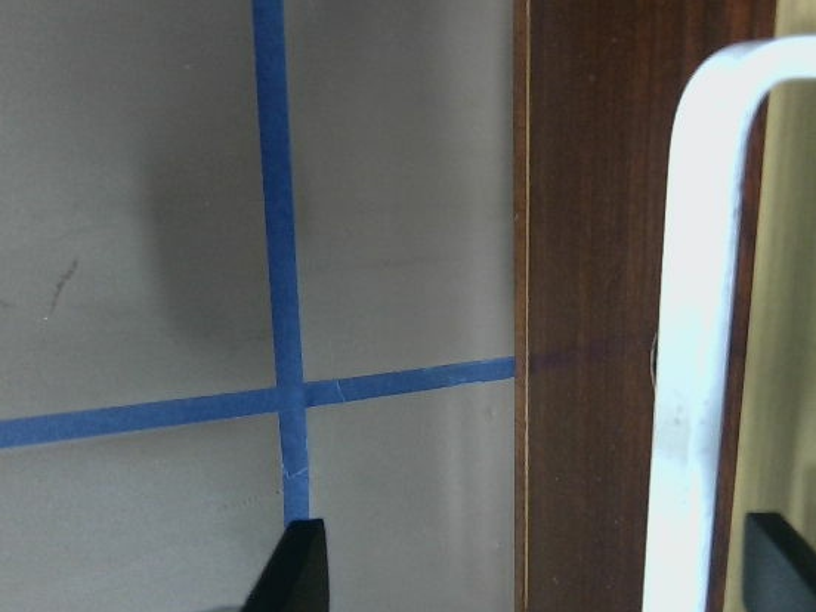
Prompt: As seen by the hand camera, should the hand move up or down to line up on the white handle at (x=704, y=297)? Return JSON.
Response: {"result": "up"}

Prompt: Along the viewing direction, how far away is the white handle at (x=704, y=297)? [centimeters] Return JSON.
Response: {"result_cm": 12.8}

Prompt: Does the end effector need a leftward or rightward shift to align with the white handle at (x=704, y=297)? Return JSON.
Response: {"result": "right"}

